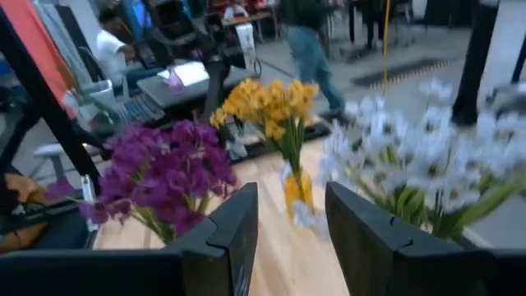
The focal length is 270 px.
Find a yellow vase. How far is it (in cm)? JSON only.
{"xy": [292, 193], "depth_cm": 60.2}
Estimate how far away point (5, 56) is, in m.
0.59
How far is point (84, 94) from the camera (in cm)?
119.8
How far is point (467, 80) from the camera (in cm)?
240.5
